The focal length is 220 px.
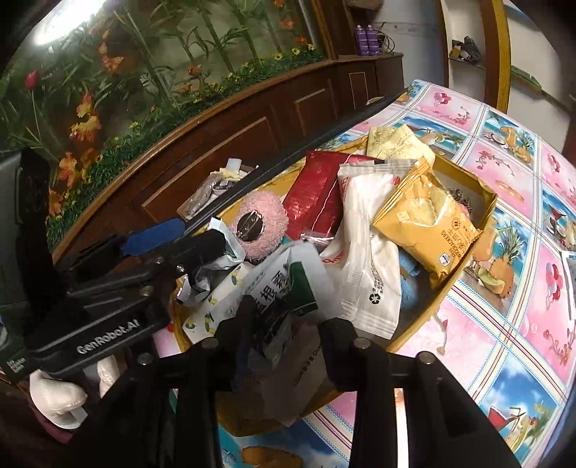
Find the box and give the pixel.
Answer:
(489, 201)

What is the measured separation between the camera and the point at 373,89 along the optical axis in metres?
1.05

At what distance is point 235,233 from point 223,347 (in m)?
0.10

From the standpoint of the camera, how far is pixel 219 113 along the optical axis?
76.8 cm

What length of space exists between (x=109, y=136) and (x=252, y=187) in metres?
0.79

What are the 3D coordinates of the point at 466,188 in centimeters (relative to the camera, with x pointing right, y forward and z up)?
(18.7, 16.7, 5.8)

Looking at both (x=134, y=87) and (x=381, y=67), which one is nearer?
(x=134, y=87)

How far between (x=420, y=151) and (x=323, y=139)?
0.585 ft

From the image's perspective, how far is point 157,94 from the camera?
62.2 cm

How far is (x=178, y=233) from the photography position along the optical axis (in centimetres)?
17.5

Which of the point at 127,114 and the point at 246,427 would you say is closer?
the point at 246,427

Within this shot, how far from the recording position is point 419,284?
14.2cm

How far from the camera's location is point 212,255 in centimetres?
13.5

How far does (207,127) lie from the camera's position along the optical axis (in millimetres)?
773

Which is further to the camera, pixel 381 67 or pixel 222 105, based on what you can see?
pixel 381 67

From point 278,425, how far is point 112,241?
0.17m

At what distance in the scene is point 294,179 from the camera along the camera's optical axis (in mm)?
233

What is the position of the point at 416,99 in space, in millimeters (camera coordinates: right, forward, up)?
(281, 337, 309)
